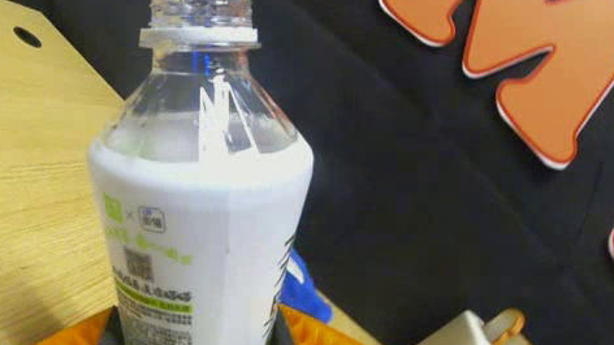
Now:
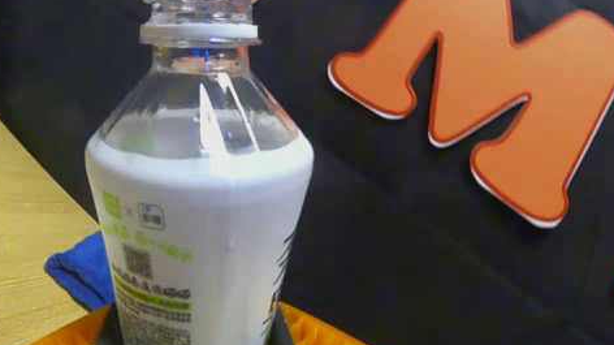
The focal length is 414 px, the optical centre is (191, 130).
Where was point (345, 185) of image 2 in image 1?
[383, 98]
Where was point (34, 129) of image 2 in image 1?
[81, 27]
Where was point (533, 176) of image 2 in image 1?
[550, 119]
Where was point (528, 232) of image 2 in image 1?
[539, 169]
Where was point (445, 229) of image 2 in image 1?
[465, 155]
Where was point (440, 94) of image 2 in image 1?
[476, 31]
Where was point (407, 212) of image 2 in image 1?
[434, 134]
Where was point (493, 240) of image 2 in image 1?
[505, 172]
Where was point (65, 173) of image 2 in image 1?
[115, 72]
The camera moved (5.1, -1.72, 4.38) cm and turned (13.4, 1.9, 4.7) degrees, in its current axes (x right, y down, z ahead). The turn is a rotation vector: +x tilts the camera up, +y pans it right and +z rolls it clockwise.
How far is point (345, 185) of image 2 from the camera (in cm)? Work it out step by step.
Same point in image 1: (383, 98)
Lens distortion: too large to triangulate
Estimated depth ≈ 46.6 cm
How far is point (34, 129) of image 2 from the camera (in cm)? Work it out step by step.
Same point in image 1: (81, 27)
Lens distortion: too large to triangulate
Estimated depth ≈ 70.4 cm
